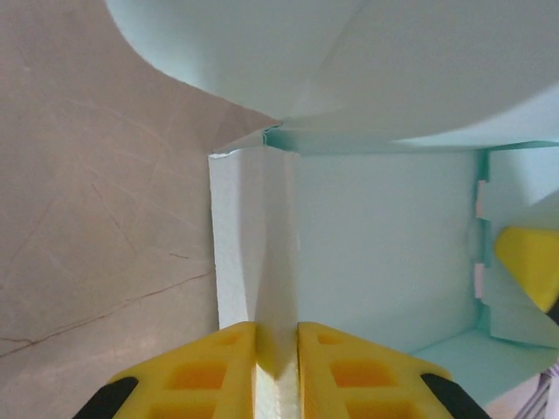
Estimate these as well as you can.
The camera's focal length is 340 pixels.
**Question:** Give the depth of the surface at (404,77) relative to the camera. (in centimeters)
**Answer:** approx. 13.6 centimeters

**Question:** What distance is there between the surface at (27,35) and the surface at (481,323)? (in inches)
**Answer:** approx. 9.1 inches

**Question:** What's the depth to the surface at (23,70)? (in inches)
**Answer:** approx. 3.2 inches

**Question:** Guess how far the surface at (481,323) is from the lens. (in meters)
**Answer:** approx. 0.189 meters

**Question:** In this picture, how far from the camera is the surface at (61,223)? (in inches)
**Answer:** approx. 3.6 inches

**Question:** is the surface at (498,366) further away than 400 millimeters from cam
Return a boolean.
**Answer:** false

